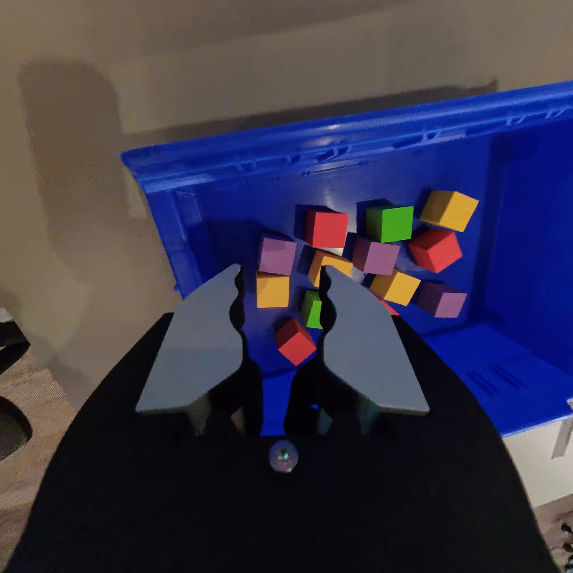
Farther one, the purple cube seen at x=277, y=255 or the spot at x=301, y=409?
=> the spot at x=301, y=409
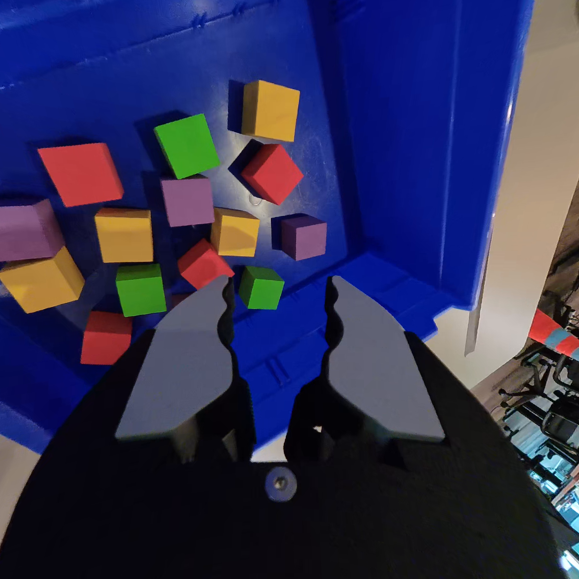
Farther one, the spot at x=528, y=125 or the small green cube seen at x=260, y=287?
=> the spot at x=528, y=125
